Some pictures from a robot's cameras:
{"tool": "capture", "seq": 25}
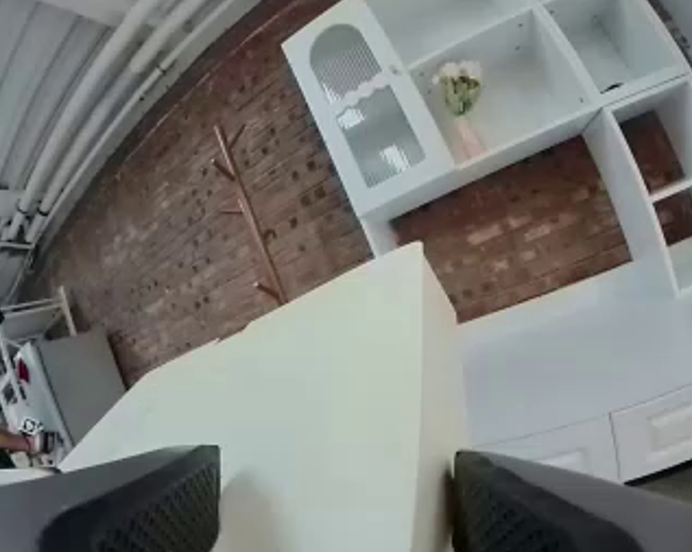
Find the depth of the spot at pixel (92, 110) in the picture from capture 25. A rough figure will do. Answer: 1.6 metres
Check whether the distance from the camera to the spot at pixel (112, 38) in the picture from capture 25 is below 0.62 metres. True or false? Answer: False
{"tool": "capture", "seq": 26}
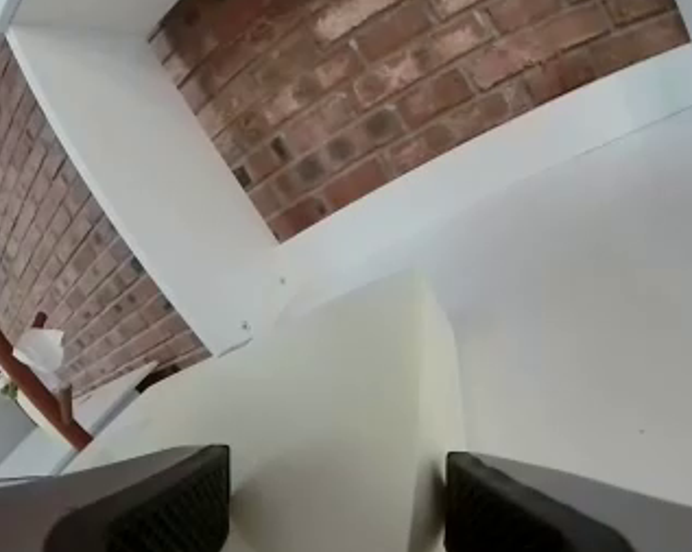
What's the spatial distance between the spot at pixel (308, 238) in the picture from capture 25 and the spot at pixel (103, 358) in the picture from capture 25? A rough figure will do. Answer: 1.8 metres
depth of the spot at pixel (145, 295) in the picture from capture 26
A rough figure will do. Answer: 0.8 metres
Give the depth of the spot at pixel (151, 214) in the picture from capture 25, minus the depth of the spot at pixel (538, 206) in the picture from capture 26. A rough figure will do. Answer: 1.4 metres
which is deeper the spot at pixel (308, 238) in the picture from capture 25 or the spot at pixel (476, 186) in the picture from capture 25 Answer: The spot at pixel (308, 238) in the picture from capture 25
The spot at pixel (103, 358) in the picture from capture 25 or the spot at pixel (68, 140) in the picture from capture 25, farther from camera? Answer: The spot at pixel (103, 358) in the picture from capture 25
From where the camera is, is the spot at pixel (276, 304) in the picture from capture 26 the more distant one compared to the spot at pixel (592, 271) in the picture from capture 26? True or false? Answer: True
